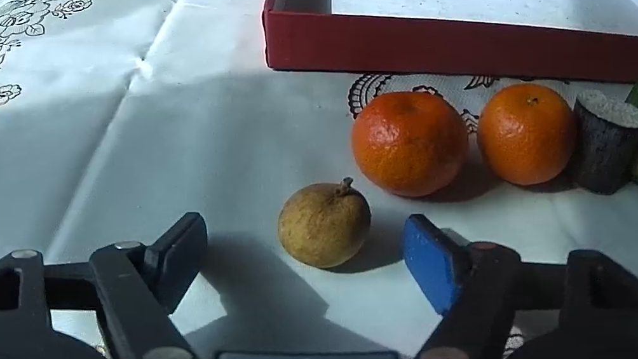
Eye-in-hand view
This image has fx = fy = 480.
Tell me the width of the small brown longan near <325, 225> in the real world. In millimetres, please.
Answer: 31 millimetres
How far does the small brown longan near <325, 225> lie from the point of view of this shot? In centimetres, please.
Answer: 14.4 centimetres
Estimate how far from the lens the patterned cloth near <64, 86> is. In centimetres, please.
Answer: 24.6 centimetres
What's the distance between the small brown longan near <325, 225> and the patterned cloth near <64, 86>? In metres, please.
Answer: 0.183 metres
